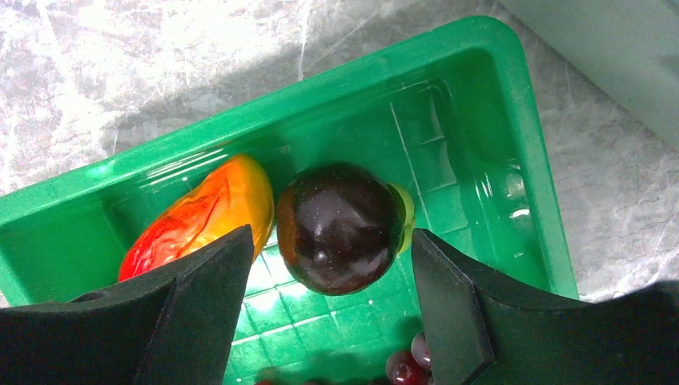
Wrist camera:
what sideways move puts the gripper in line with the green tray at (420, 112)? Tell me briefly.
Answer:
1.9 inches right, more or less.
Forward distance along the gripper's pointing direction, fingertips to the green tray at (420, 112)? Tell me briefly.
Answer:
3.0 inches.
